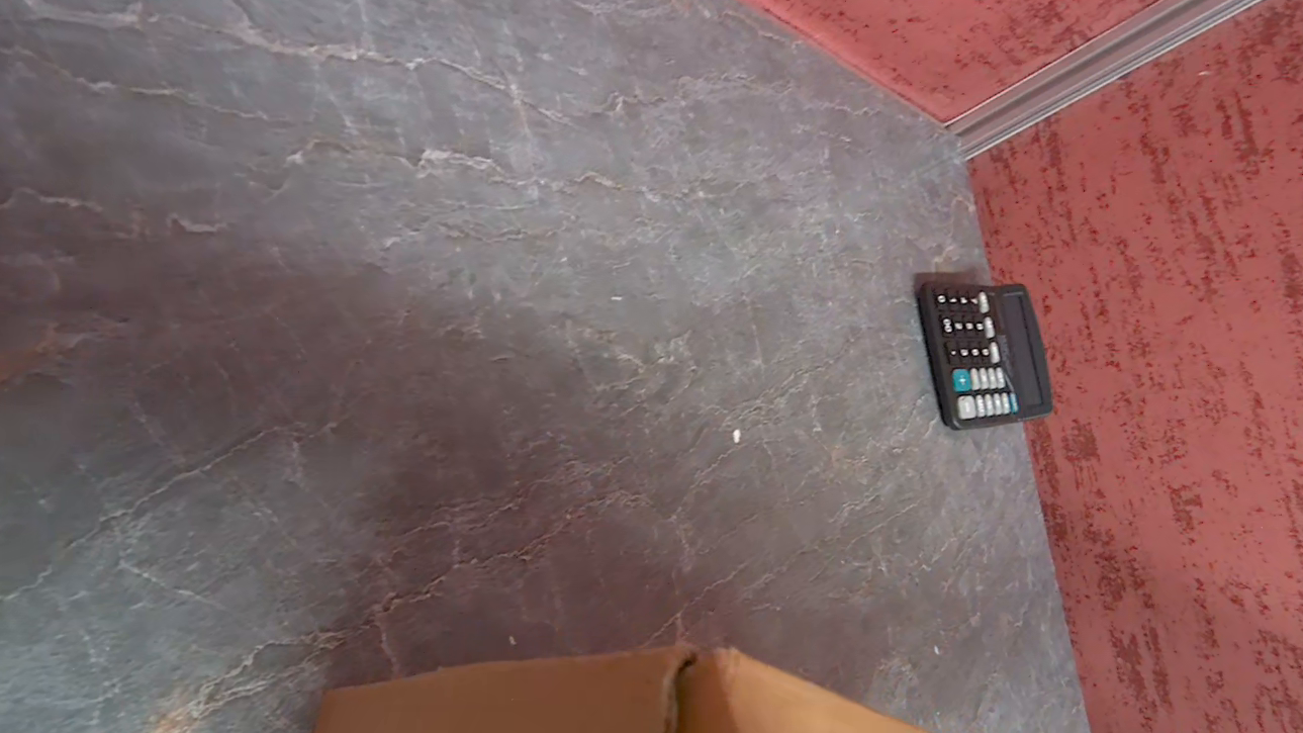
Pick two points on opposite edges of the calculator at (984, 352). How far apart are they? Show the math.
Real size: about 12.4 cm
Opposite edges: (971, 278), (998, 424)
Size in the image = sqrt((998 - 971)^2 + (424 - 278)^2) = 148 px
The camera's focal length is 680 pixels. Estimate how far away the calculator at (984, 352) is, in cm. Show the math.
Distance = focal length * real size / size in the image = 680 * 12.4 / 148 = 57.0 cm
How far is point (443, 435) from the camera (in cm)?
26.0
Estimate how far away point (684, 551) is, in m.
0.336
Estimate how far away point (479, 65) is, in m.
0.304
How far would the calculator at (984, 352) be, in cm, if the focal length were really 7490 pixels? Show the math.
Distance = focal length * real size / size in the image = 7490 * 12.4 / 148 = 627.5 cm
